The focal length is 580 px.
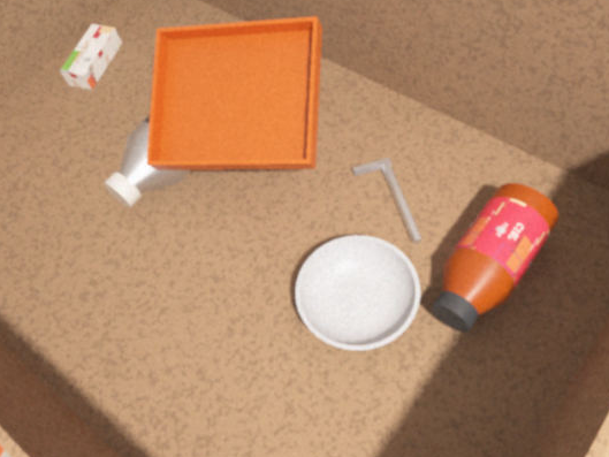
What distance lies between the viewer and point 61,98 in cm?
59.6

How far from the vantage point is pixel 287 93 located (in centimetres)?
45.3

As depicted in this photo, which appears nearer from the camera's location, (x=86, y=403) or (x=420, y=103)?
(x=86, y=403)

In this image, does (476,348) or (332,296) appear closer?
(476,348)

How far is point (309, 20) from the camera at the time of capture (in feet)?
1.439

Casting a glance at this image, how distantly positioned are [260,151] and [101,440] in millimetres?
244

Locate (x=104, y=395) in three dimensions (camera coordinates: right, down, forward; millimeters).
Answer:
(-151, 126, 434)

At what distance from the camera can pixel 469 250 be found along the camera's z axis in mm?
407

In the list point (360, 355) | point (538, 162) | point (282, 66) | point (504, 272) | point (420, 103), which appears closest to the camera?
point (504, 272)

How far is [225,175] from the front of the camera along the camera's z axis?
0.523 metres

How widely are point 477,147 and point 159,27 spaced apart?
36.9cm

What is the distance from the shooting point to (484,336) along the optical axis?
422 mm

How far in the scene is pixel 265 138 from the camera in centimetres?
45.3

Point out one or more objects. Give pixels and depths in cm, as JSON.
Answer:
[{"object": "hex key", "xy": [396, 193], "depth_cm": 48.3}, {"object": "bottle", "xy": [494, 254], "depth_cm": 39.9}, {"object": "bowl", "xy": [357, 292], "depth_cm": 44.7}, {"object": "tray", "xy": [236, 96], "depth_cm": 46.3}]

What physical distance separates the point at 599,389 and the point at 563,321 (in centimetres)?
14.5

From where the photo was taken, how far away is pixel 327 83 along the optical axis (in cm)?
56.3

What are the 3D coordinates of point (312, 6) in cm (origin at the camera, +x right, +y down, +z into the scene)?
(0.7, -20.4, 53.0)

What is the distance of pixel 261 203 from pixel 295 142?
0.257 feet
